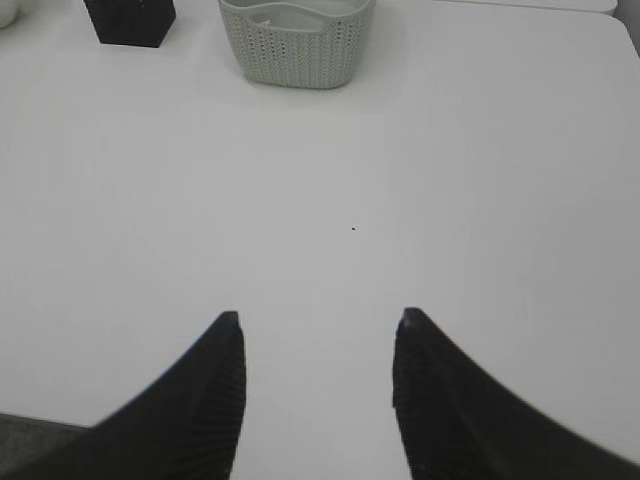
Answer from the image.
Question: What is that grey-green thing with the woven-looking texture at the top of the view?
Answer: A basket

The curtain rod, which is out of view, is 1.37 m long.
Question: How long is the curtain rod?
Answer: 1.37 m

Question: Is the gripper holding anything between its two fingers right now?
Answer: No, the gripper is open and isn't holding anything.

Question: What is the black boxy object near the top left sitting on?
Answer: It is sitting on the white tabletop.

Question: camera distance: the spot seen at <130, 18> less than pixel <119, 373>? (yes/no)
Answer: No.

